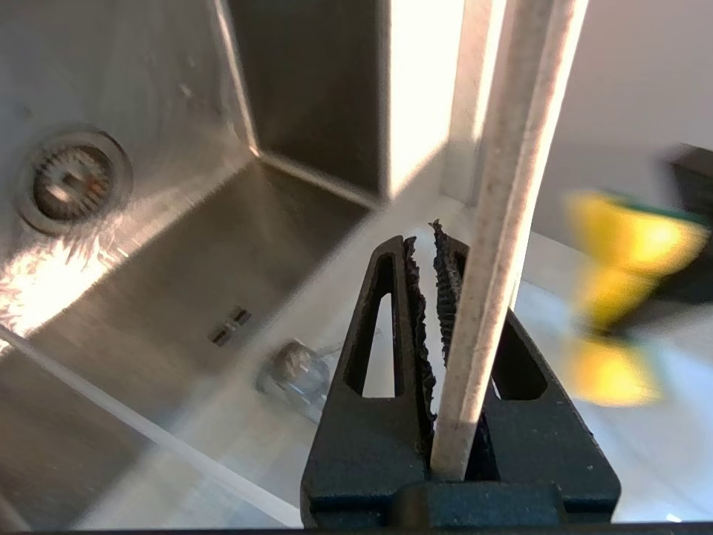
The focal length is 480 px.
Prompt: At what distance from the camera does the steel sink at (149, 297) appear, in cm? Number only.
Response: 54.2

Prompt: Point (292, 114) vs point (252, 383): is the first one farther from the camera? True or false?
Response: true

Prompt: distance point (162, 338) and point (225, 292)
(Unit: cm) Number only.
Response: 8.2

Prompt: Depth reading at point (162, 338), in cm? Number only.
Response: 51.2

